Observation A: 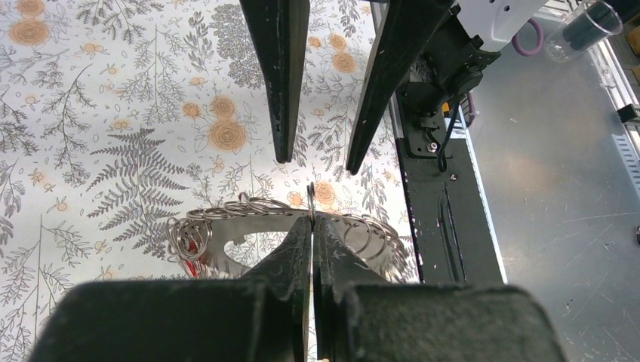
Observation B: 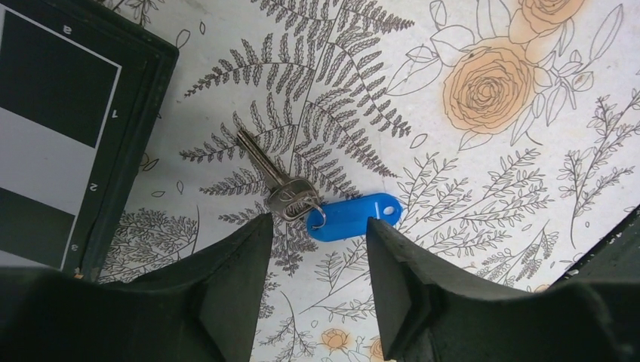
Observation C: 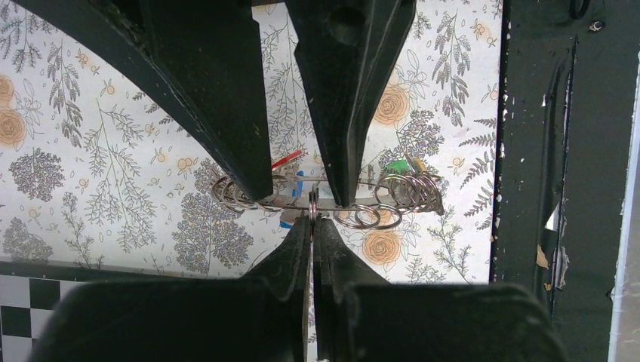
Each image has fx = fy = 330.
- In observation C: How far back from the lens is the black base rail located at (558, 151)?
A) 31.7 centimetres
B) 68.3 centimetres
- A
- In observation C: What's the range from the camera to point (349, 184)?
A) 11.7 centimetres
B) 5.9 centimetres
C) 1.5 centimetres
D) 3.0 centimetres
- A
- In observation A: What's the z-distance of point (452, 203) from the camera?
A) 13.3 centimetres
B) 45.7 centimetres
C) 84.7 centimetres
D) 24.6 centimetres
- B
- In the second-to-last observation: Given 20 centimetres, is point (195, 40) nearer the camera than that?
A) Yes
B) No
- A
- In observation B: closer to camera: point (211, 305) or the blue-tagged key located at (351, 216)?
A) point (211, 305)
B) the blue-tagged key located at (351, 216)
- A
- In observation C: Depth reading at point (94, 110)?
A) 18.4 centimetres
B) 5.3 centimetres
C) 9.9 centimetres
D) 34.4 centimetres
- D
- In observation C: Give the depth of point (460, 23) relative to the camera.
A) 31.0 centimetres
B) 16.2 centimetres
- A
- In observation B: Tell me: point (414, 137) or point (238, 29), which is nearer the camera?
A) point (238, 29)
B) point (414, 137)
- A
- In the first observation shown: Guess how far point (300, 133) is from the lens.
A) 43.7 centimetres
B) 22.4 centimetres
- A
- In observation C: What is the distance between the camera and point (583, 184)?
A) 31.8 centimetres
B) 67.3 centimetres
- A
